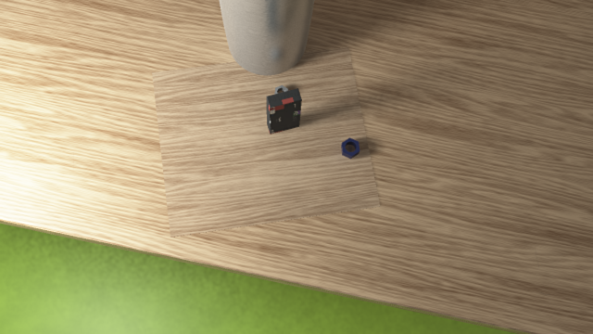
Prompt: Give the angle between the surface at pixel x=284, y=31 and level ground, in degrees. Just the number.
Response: 89

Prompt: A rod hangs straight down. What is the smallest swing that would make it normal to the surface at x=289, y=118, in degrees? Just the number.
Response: 90

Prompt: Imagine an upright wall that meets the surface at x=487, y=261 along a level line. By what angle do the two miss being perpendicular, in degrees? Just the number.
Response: 0

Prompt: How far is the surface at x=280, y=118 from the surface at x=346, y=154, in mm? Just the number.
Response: 116

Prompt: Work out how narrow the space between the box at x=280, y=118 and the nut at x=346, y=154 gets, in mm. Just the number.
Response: 69

